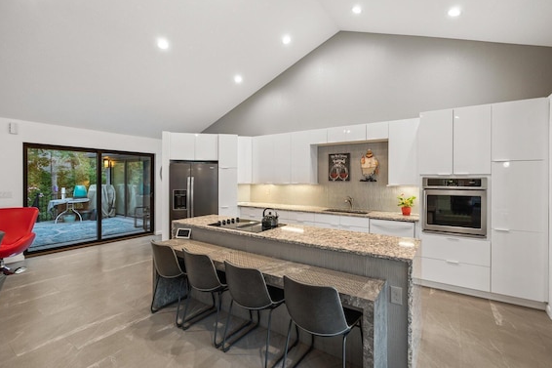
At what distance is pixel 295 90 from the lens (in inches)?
214

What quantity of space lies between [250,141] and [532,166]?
452cm

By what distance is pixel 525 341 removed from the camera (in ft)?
7.37

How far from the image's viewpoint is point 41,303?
3.18m

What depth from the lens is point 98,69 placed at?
4.14m

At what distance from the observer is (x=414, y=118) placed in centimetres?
391

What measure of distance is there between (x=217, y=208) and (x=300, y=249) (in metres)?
3.48

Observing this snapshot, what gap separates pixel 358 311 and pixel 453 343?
1195 mm

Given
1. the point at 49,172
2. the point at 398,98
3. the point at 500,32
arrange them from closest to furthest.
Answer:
the point at 500,32 < the point at 398,98 < the point at 49,172

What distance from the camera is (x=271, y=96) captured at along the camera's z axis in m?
5.76

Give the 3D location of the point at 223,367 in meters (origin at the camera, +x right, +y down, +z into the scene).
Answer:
(-0.40, 1.42, 2.05)

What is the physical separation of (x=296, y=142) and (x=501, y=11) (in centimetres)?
320

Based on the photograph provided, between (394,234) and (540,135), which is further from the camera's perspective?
(394,234)

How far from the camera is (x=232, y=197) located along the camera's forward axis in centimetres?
554

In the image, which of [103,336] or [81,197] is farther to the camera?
[81,197]

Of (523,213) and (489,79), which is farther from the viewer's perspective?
(489,79)

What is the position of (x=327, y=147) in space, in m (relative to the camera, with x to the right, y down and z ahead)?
(0.98, -0.68, 4.95)

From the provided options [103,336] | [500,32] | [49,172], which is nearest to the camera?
[103,336]

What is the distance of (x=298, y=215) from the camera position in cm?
463

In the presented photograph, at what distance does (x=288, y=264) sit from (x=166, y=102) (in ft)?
14.7

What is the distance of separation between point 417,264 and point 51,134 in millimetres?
6232

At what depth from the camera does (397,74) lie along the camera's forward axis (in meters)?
4.24

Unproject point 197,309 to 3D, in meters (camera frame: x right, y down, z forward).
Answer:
(-0.87, 1.40, 2.97)
